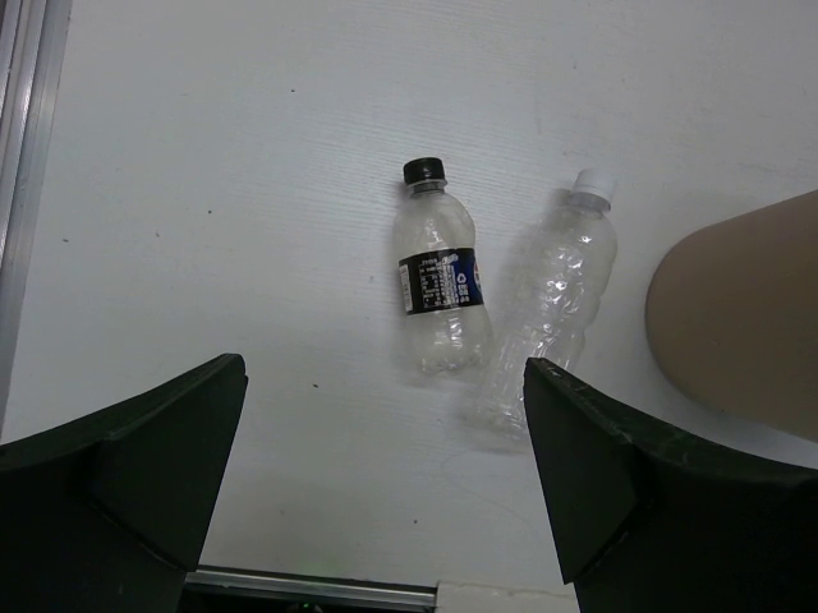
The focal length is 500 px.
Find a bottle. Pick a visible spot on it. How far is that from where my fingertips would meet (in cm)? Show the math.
Where the fingertips would meet: at (381, 368), depth ≈ 14.9 cm
Bottle: at (447, 322), depth ≈ 34.5 cm
Forward = object depth - fingertip depth = 34.5 - 14.9 = 19.6 cm
Right of the fingertips ≈ 3.9 cm
Down from the fingertips ≈ -0.9 cm
Distance = √(forward² + right² + down²) = √(19.6² + 3.9² + (-0.9)²) = 20.0 cm
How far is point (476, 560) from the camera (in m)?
0.404
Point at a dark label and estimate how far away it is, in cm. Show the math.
Location: (439, 280)
Edges: (402, 286), (478, 274)
Size in pixels = √((478 - 402)² + (286 - 274)²) = 77 px
Real size ≈ 5.4 cm
Depth = focal length · real size / size in pixels = 500 · 5.4 / 77 = 35.1 cm
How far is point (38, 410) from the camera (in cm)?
37.2
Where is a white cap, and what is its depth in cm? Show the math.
Location: (594, 181)
Edges: (577, 178), (615, 189)
Size in pixels = √((615 - 577)² + (189 - 178)²) = 40 px
Real size ≈ 2.9 cm
Depth = focal length · real size / size in pixels = 500 · 2.9 / 40 = 36.2 cm
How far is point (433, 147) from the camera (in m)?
0.402
